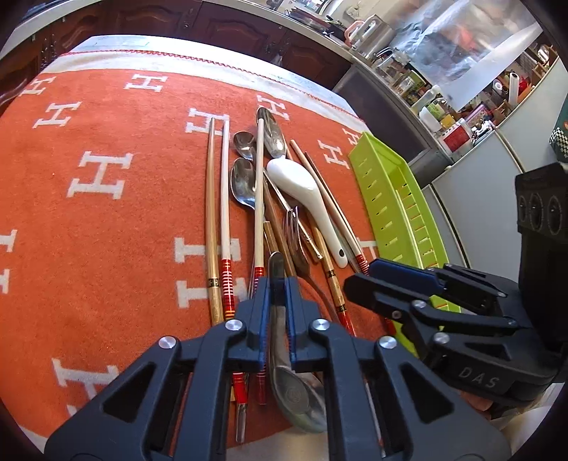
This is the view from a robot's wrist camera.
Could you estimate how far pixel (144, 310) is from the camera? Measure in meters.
The camera is 0.101 meters from pixel (144, 310).

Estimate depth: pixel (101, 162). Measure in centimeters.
About 12.3 centimeters from the camera.

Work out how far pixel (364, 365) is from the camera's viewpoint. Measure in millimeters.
Close to 64 millimeters.

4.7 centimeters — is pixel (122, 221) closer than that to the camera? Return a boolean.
false

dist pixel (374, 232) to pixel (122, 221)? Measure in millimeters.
The distance is about 254 millimeters.

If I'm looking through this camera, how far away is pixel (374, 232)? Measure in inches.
9.7 inches from the camera.

